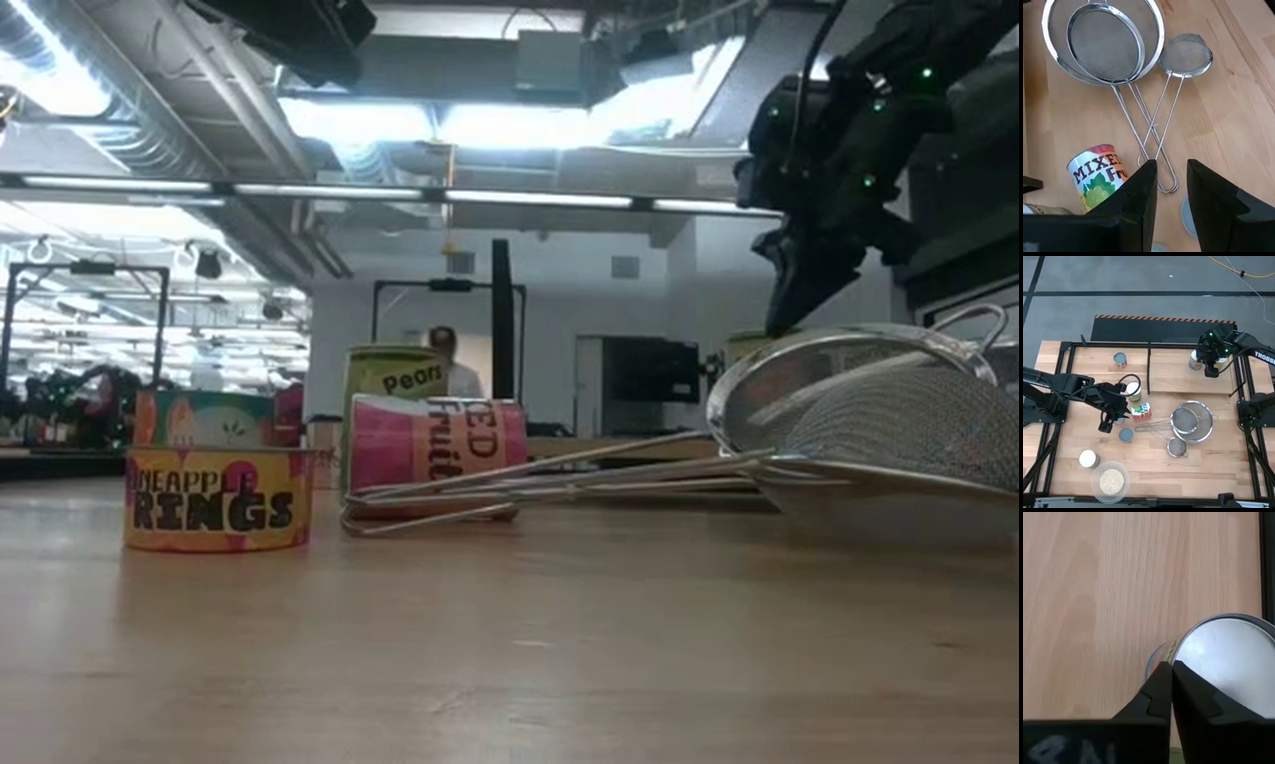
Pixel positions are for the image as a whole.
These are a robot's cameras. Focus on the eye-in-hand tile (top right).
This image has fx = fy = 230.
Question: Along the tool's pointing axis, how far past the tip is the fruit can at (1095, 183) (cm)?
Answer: Around 11.9 cm to go.

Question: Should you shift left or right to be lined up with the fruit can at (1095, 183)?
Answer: The answer is left.

